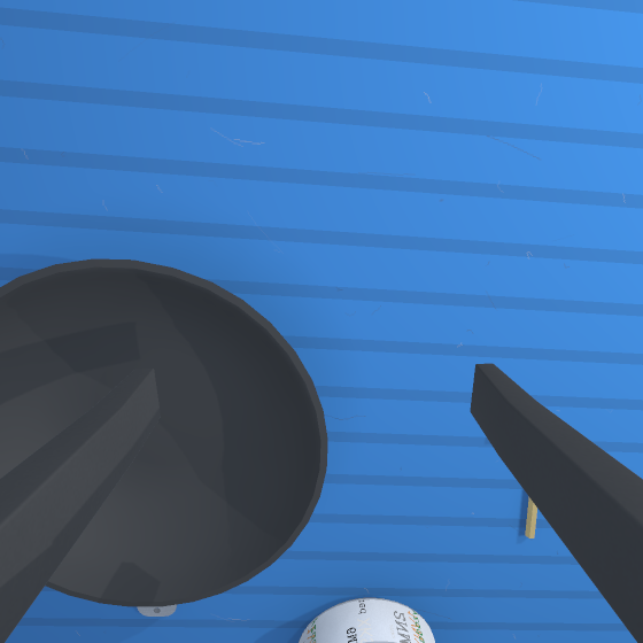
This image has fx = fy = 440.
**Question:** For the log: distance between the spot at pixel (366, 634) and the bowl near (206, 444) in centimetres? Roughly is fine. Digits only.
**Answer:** 14

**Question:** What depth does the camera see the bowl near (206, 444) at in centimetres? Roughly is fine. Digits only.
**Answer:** 23

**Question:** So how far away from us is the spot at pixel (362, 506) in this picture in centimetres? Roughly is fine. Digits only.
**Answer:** 25

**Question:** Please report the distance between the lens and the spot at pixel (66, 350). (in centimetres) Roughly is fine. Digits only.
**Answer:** 21

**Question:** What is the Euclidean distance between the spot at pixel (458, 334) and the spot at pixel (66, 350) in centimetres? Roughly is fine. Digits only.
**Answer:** 19

